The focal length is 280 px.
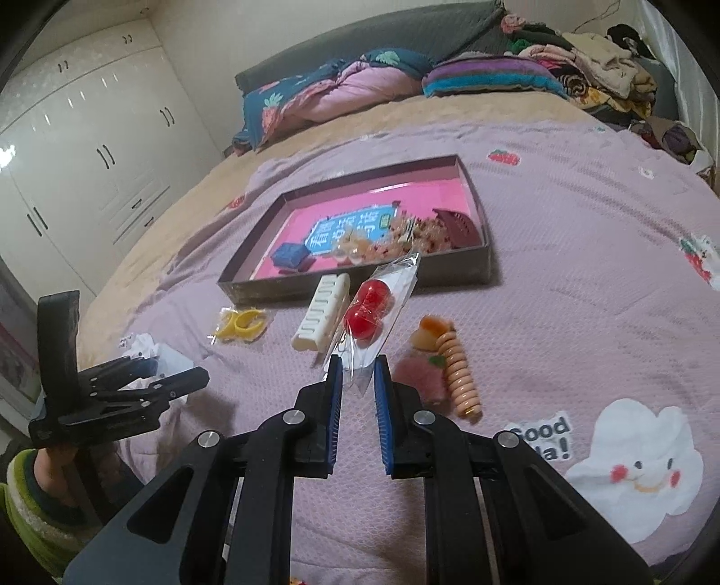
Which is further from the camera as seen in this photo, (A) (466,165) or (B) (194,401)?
(A) (466,165)

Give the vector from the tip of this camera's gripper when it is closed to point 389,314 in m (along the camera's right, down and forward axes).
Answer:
(0.014, -0.028, 0.000)

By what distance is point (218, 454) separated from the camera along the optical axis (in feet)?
0.193

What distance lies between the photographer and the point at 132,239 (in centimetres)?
164.9

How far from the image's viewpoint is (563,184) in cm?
27.4

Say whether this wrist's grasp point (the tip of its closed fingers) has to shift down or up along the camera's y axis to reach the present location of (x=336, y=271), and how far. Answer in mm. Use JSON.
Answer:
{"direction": "up", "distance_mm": 59}

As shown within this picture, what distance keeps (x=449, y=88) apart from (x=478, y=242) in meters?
1.030

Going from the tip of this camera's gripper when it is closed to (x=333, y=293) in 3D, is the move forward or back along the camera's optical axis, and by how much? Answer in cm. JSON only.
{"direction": "forward", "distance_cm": 10.2}

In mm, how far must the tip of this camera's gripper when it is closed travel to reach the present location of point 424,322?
84

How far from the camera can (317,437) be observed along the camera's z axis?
73 mm

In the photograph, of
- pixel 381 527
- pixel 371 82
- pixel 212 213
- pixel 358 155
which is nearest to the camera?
pixel 381 527

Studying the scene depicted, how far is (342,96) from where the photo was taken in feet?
3.395

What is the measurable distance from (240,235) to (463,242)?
0.384 m

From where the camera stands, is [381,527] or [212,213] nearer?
[381,527]

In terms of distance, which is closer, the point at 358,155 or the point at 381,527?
the point at 381,527

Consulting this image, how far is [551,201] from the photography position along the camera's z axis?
26.2 cm

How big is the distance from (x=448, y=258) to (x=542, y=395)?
0.131 meters

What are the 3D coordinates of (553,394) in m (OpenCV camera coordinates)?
(0.131, 0.066, 0.143)

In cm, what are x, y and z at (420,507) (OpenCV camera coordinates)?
(3.8, 12.9, 12.8)

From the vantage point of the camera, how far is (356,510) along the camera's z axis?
0.138 meters

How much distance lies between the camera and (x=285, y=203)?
45.9 centimetres

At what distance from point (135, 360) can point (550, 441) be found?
35.0cm

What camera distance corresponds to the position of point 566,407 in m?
0.132

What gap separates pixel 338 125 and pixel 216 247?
0.817 m

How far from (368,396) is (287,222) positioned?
1.126 feet

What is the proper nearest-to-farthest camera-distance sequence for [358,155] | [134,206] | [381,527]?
[381,527] < [358,155] < [134,206]

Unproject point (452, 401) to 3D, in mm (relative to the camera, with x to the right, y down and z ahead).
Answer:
(65, 72, 170)
